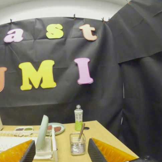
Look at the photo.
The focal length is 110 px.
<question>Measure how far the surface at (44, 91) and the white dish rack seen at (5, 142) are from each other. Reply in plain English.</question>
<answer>The real-world distance between the surface at (44, 91) and the white dish rack seen at (5, 142) is approximately 25.2 inches.</answer>
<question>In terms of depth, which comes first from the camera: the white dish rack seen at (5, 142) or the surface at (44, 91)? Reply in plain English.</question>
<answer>Comparing how far the white dish rack seen at (5, 142) and the surface at (44, 91) are from the camera, the nearer is the white dish rack seen at (5, 142).</answer>
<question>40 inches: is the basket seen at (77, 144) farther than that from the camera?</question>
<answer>No</answer>
